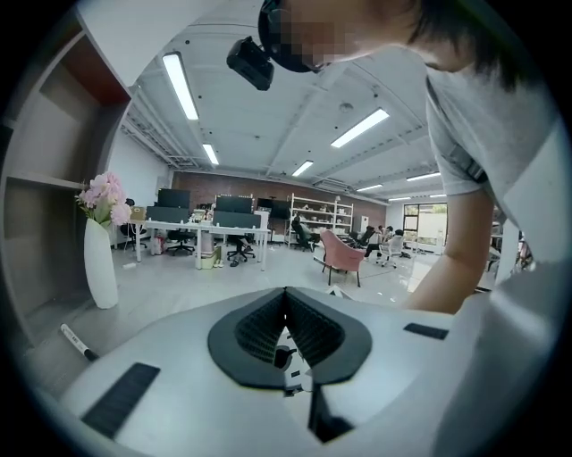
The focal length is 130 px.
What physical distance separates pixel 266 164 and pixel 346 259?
3889 millimetres

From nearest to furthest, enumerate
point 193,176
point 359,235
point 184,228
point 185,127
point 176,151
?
1. point 184,228
2. point 185,127
3. point 176,151
4. point 193,176
5. point 359,235

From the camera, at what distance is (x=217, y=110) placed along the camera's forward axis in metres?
1.854

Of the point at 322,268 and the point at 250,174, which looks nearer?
the point at 322,268

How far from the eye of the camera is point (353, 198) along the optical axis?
526.0cm

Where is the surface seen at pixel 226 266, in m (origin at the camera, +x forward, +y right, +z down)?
(2.488, -1.152, 0.812)

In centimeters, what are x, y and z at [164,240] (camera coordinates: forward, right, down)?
(251.0, -281.5, 34.8)

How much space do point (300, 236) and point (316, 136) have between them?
10.171 ft

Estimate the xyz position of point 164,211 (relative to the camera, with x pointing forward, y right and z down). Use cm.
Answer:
(178.6, -200.3, -24.4)

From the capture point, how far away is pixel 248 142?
304.1 cm

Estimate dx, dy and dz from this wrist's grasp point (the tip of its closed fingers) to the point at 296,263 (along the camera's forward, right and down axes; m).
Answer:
(2.998, 0.269, 0.851)

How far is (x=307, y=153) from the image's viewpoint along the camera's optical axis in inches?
137.68

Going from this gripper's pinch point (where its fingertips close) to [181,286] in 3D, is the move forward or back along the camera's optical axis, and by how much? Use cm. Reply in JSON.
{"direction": "forward", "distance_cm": 140.6}

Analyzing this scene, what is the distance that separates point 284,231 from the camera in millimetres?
5192

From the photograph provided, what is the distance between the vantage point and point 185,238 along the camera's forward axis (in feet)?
8.930

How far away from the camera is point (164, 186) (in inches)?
140.70

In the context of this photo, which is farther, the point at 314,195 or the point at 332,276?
the point at 314,195

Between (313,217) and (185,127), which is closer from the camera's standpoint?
(185,127)

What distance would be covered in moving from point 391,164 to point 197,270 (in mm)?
5568

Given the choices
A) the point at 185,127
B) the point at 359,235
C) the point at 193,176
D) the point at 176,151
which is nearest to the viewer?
the point at 185,127

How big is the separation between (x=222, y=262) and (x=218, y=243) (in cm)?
151.9

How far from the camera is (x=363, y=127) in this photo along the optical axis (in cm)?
164.4

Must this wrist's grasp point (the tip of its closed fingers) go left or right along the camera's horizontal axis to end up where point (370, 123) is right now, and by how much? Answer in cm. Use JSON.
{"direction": "right", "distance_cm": 128.1}

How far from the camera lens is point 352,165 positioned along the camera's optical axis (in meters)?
3.505

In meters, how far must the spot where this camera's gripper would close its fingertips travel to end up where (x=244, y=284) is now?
2.115

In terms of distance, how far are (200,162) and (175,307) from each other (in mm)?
4502

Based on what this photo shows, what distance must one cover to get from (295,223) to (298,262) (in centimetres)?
173.1
